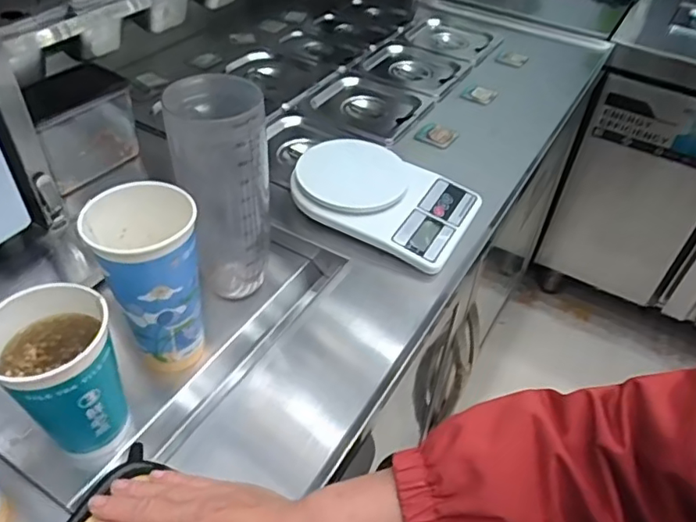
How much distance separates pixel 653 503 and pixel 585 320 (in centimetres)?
127.4

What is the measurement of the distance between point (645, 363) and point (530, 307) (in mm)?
309

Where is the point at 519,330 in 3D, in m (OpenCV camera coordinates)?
(0.446, 0.182, 1.460)

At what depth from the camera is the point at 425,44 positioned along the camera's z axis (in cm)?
101.0

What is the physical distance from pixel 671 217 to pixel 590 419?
39.80 inches

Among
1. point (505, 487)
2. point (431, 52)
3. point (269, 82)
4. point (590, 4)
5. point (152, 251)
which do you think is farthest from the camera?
point (590, 4)

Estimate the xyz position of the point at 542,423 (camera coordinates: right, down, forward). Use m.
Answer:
(0.123, 0.102, 0.354)

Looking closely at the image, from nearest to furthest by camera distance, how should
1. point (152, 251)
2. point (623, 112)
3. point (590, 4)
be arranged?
point (152, 251), point (623, 112), point (590, 4)

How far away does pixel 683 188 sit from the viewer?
1.137 m

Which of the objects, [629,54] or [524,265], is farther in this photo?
[524,265]

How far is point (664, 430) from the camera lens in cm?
30.4

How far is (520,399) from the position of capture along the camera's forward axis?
0.376m

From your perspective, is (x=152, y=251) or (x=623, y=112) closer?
(x=152, y=251)

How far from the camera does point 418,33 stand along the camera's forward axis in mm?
1030

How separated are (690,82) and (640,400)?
0.905 metres

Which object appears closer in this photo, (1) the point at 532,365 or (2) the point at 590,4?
(2) the point at 590,4

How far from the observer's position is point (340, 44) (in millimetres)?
997

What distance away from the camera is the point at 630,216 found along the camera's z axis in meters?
1.229

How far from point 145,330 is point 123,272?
7.9cm

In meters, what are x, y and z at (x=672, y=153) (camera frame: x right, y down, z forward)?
(0.647, -0.214, 1.111)

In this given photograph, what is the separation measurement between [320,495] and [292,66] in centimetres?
73.4

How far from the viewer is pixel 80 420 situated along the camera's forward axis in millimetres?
429

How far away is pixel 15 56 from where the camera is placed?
0.587 m
